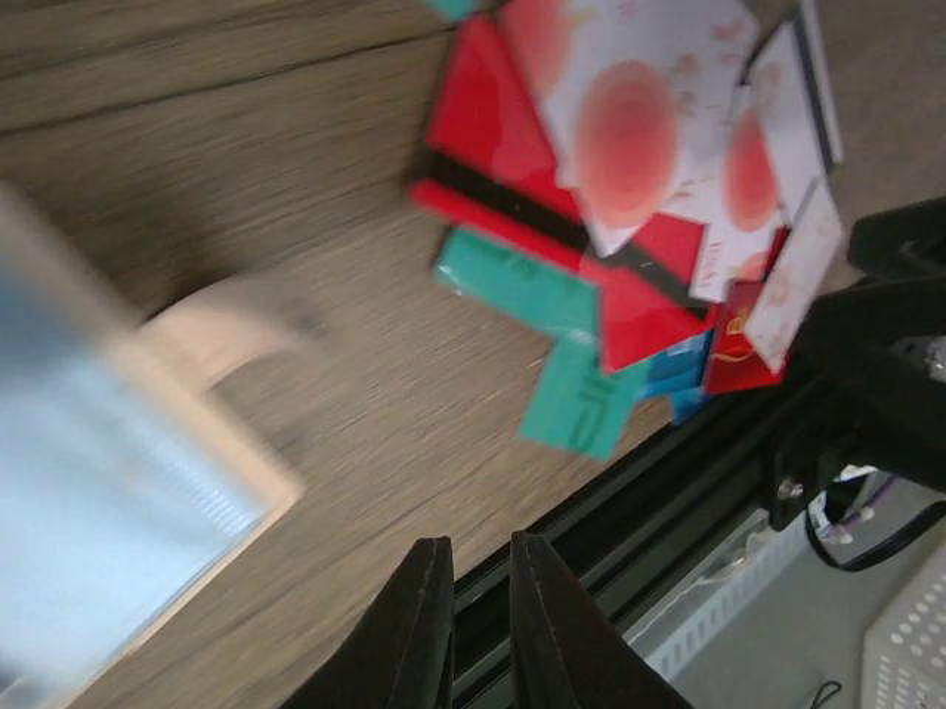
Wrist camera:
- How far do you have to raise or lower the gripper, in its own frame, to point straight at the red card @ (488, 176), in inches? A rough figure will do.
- Up by 2 inches
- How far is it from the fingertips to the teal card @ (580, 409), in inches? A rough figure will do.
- Around 6 inches
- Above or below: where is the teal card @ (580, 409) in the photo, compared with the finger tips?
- Above
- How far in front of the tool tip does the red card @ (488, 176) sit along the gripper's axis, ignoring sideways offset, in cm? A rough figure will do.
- Around 11 centimetres
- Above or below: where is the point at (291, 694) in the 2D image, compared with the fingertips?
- Below
